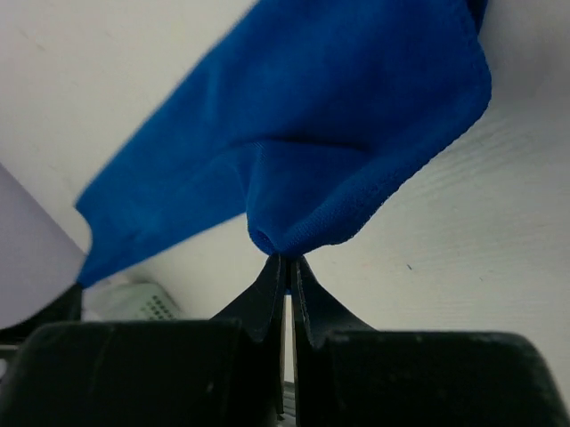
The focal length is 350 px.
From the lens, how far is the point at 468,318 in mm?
227

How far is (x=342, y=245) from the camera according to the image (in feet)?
0.85

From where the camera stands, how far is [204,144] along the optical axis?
0.899 ft

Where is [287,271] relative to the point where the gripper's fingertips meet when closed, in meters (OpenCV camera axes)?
(0.000, 0.000, -0.029)

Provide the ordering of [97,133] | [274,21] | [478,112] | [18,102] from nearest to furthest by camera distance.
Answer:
[478,112], [274,21], [97,133], [18,102]

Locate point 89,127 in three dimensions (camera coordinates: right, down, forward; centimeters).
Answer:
(-23.6, -10.7, 40.5)

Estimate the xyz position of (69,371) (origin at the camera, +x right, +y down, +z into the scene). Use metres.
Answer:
(-0.020, 0.014, 0.031)

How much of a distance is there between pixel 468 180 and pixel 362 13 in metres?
0.09

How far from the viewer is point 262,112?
0.22 metres

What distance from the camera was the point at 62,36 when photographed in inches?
12.62

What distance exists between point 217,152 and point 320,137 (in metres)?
0.10

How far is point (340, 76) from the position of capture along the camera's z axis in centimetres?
17.5

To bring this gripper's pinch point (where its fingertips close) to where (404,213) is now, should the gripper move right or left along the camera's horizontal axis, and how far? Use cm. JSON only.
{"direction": "right", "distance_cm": 6.8}

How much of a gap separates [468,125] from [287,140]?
4.14 inches

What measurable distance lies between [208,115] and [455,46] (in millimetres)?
167

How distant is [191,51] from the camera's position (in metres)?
0.23

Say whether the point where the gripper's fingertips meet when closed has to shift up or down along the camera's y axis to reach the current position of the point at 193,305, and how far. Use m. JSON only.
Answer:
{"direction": "down", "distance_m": 0.124}

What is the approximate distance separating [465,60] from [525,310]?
0.14 m

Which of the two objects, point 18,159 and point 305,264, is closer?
point 305,264

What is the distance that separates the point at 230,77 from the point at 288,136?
0.172ft

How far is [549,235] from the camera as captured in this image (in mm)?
164

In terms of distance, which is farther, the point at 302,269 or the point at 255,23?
the point at 255,23

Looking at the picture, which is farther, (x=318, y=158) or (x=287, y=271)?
(x=318, y=158)

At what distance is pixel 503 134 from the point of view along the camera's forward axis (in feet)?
0.49

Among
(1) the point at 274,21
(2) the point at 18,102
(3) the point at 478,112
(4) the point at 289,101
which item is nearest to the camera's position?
(3) the point at 478,112

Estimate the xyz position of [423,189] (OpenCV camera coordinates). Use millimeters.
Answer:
(71, -16, 190)

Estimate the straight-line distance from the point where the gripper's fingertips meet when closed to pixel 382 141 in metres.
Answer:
0.08
